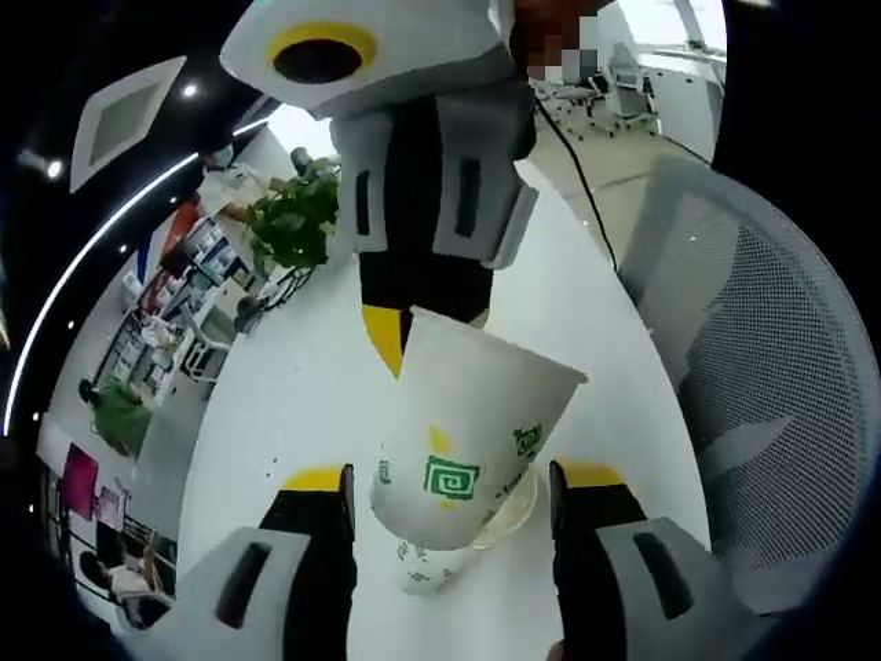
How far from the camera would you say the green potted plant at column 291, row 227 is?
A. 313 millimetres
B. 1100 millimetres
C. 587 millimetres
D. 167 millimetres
C.
